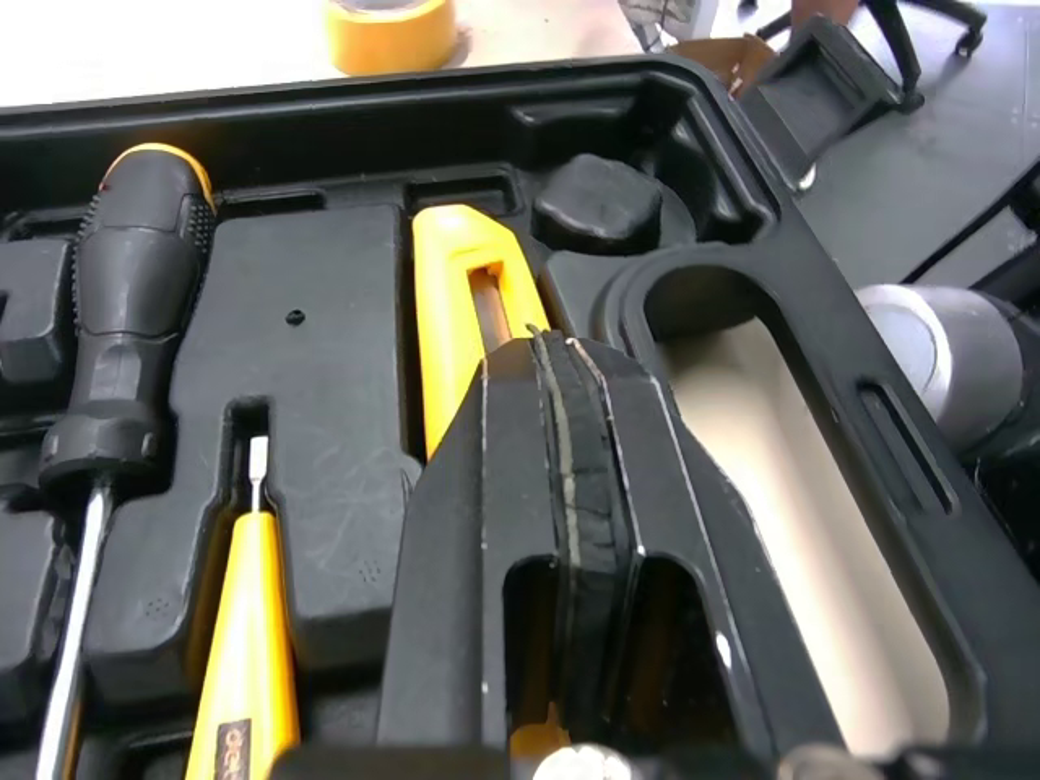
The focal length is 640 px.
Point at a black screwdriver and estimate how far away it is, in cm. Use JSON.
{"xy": [147, 236], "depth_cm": 12.3}
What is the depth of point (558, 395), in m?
0.071
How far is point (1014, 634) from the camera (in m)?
0.085
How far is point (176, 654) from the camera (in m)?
0.090
